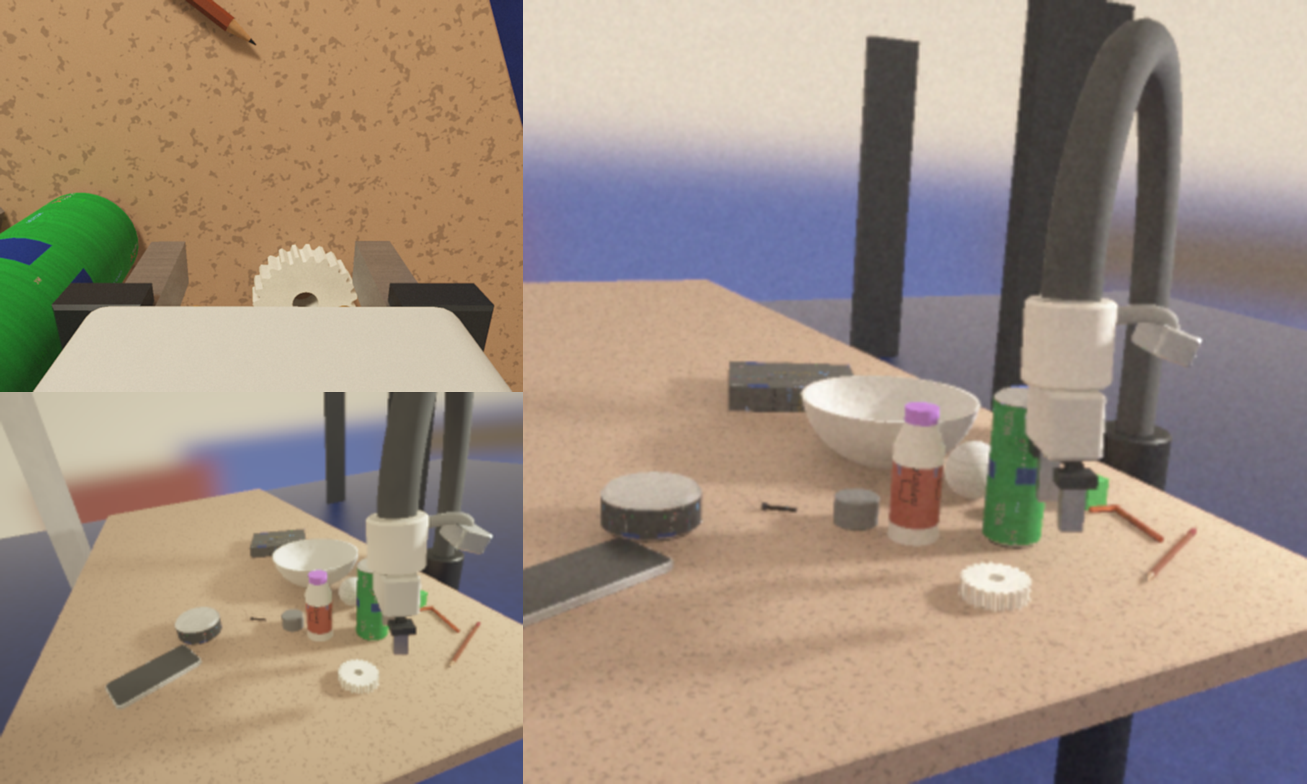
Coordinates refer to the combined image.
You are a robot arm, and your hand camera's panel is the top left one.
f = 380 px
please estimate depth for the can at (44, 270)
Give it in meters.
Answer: I'd estimate 0.126 m.
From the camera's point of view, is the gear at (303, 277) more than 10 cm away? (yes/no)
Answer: Yes.
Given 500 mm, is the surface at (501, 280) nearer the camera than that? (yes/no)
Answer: Yes.
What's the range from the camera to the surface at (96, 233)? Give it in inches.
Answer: Estimated at 6.4 in.
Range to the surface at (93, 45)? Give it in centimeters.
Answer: Somewhere near 17.4 cm.
